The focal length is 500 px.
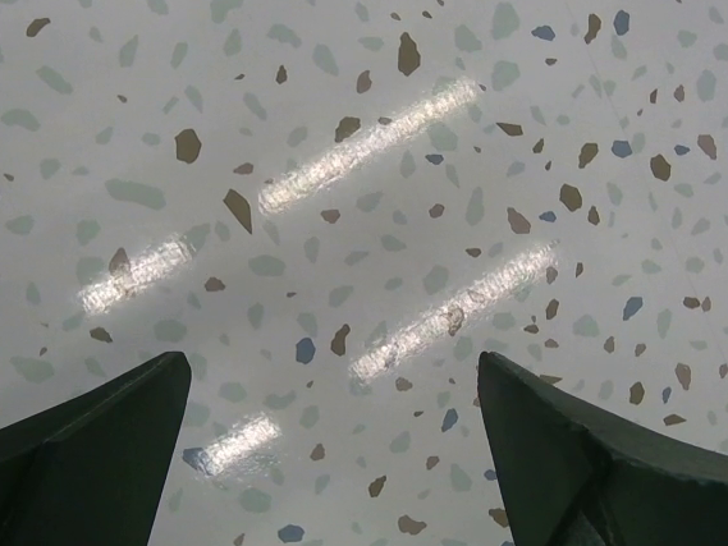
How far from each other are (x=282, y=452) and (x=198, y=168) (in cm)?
17.4

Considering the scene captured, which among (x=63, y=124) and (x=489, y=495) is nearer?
(x=63, y=124)

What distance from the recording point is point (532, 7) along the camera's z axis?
0.314 meters

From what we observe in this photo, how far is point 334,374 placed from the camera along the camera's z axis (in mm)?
302

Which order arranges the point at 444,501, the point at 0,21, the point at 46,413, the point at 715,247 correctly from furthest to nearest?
the point at 715,247
the point at 444,501
the point at 0,21
the point at 46,413

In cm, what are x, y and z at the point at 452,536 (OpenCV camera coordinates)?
(5.8, 17.3, 32.4)

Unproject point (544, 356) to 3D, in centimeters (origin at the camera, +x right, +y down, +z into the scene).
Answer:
(11.9, 5.5, 33.0)

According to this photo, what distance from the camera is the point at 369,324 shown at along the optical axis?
0.305m

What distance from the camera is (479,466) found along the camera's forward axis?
325 millimetres

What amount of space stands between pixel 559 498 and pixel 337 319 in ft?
0.713

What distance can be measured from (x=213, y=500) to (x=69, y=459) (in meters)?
0.234

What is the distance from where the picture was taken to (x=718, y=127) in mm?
346

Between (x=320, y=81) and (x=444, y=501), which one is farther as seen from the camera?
(x=444, y=501)

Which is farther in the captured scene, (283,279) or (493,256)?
(493,256)

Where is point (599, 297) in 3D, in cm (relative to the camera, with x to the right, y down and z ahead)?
(15.8, 1.6, 33.5)

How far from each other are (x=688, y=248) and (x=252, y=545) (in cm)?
35.0

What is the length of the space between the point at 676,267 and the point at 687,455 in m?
0.320

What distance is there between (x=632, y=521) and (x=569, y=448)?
0.019 meters

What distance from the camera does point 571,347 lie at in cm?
33.3

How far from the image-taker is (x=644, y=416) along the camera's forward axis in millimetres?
348

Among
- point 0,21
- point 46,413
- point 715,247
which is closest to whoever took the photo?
point 46,413

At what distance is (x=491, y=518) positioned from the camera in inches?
12.94

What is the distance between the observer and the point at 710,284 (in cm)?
35.2
